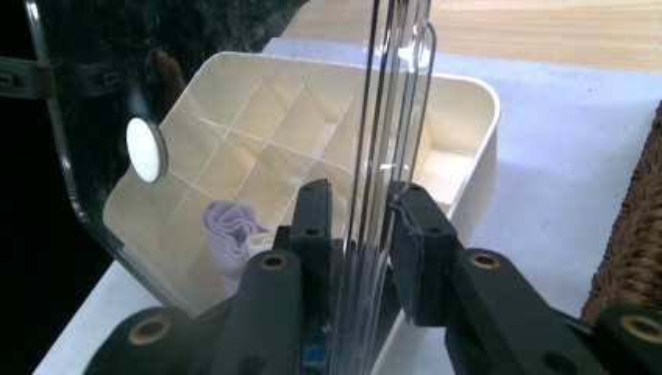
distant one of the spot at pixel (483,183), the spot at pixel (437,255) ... The spot at pixel (483,183)
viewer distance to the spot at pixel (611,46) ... 25 cm
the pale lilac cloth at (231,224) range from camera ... 23 cm
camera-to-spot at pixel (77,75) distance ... 24 cm
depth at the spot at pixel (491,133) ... 17 cm
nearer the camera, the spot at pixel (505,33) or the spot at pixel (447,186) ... The spot at pixel (447,186)
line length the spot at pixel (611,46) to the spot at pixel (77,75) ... 40 cm
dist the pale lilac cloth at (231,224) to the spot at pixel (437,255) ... 18 cm
